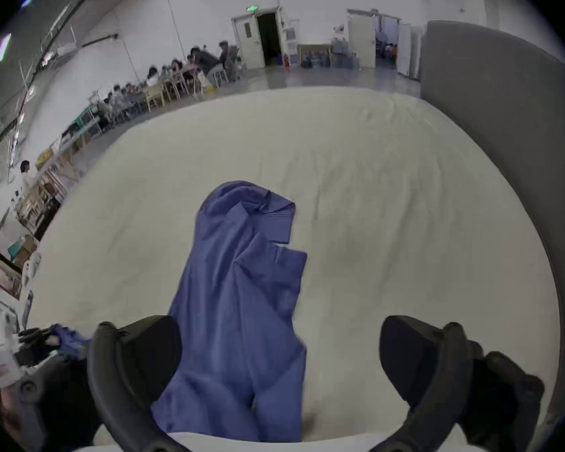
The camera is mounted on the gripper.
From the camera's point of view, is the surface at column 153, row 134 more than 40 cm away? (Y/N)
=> Y
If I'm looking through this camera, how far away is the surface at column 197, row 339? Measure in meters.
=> Estimated at 0.199 m.
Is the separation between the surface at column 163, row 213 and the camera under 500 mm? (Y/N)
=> Y
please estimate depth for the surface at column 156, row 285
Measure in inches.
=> Around 10.0 in.
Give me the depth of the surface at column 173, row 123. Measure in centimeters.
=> Its depth is about 75.7 cm.
